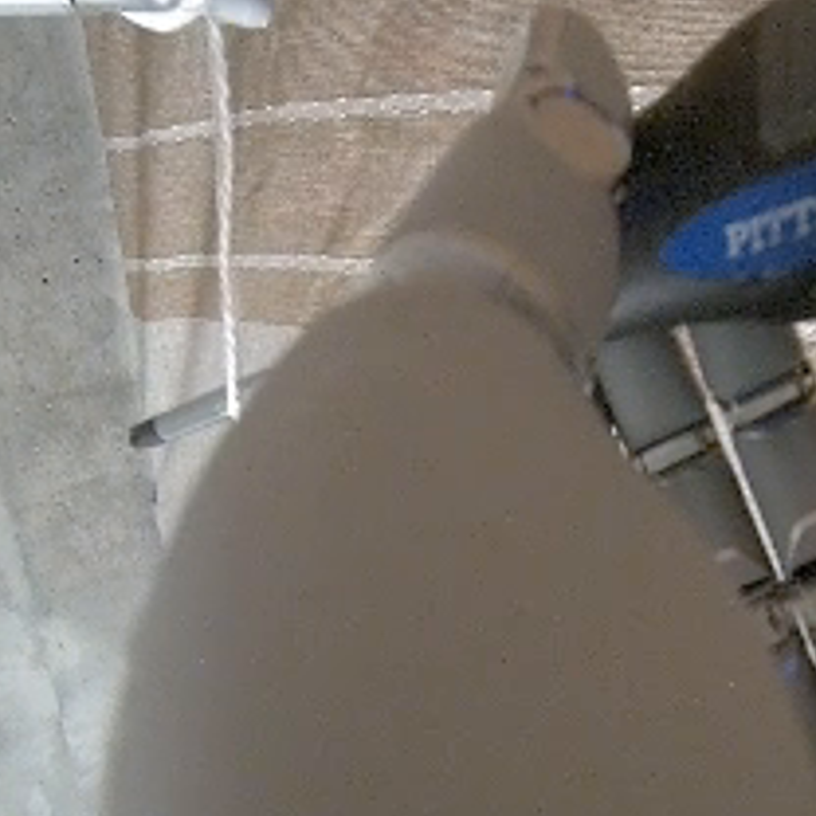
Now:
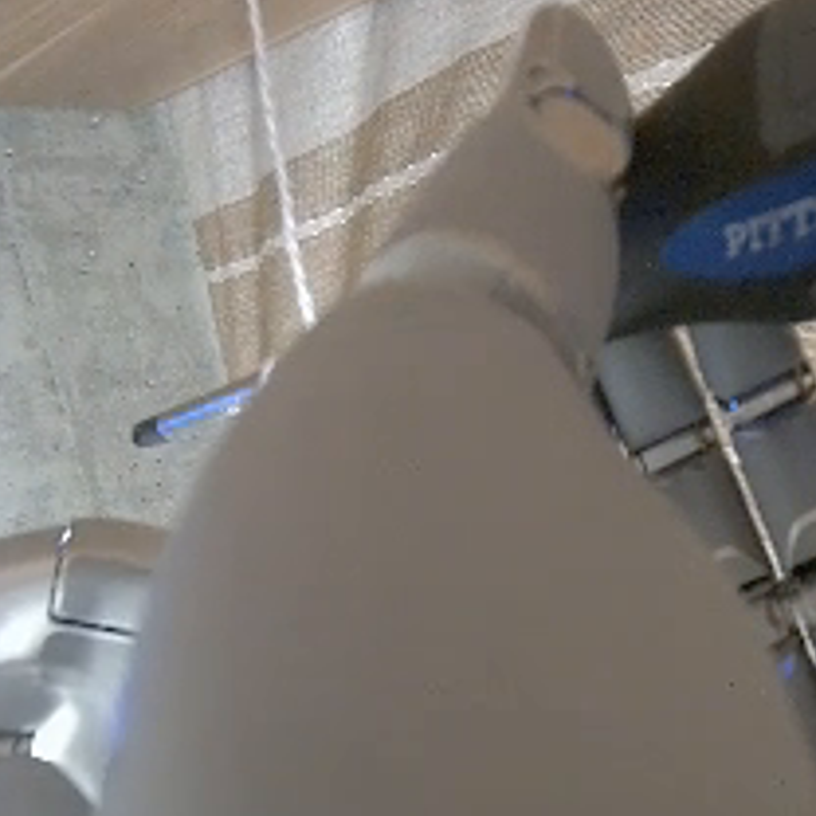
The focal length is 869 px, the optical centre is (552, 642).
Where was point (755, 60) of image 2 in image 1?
on the gripper
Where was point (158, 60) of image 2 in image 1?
out of view
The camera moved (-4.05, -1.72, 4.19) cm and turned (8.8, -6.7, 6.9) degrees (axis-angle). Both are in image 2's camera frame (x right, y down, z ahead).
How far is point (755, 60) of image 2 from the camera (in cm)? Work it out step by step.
Same point in image 1: it moves with the camera, so can't triangulate
Estimated depth: about 9.6 cm
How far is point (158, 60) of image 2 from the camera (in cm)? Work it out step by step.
Same point in image 1: out of view, so can't triangulate
Estimated depth: about 72.3 cm
